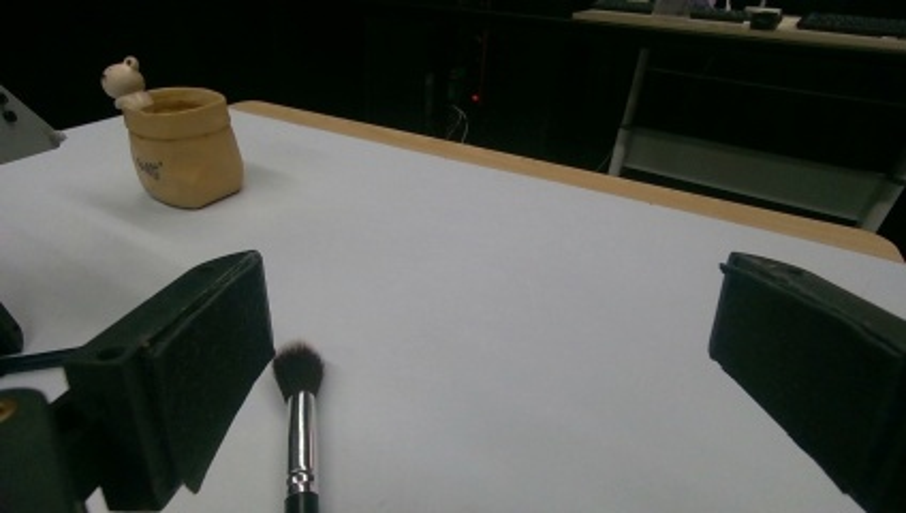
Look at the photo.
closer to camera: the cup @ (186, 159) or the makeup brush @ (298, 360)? The makeup brush.
